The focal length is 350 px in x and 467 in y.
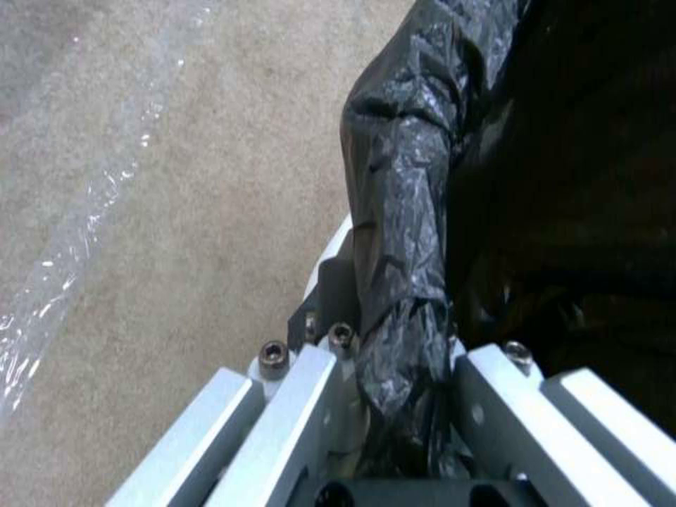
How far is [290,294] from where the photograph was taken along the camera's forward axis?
0.43 meters

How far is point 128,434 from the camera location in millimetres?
333

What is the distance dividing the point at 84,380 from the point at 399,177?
37.6 centimetres

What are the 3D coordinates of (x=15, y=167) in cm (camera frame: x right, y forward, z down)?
(-36.1, 38.2, -7.1)

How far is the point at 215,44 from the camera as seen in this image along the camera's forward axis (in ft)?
1.75

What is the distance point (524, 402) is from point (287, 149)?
1.553 feet

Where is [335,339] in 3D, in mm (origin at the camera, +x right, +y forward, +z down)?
(-1, 102, 19)

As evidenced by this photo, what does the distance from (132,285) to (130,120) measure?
0.573 feet

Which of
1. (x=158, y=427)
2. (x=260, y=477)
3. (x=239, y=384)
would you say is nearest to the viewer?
(x=260, y=477)

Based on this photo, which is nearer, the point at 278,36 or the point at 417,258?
the point at 417,258

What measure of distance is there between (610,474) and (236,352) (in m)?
0.37

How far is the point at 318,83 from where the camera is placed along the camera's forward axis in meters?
0.57

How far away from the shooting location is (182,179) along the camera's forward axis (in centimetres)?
44.0

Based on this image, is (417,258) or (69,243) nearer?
(417,258)

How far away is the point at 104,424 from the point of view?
0.33 m

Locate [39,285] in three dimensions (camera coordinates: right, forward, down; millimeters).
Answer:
(-308, 351, 26)

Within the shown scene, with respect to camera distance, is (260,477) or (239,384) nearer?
(260,477)

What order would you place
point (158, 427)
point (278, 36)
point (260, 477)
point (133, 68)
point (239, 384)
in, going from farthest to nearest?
point (278, 36), point (133, 68), point (158, 427), point (239, 384), point (260, 477)

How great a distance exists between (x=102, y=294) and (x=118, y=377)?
71 mm

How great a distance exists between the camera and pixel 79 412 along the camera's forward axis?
326mm

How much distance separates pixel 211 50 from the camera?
52.7 centimetres

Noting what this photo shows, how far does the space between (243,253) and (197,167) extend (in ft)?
0.36

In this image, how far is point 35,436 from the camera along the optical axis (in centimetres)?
31.0
